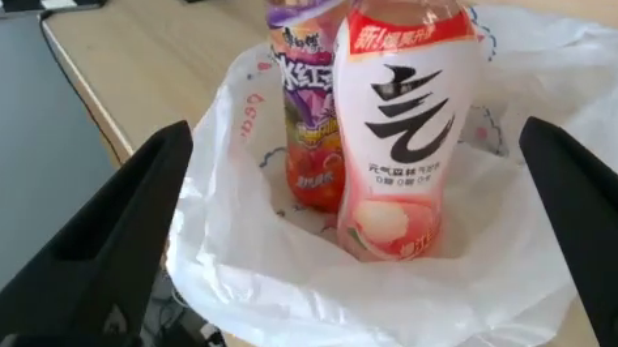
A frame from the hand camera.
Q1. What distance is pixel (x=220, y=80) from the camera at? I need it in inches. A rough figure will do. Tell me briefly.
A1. The distance from the camera to pixel (x=220, y=80) is 18 in.

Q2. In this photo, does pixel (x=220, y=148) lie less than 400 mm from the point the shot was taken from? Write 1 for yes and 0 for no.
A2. 1

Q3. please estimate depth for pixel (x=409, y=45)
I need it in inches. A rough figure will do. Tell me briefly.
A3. Looking through the camera, pixel (x=409, y=45) is about 7 in away.

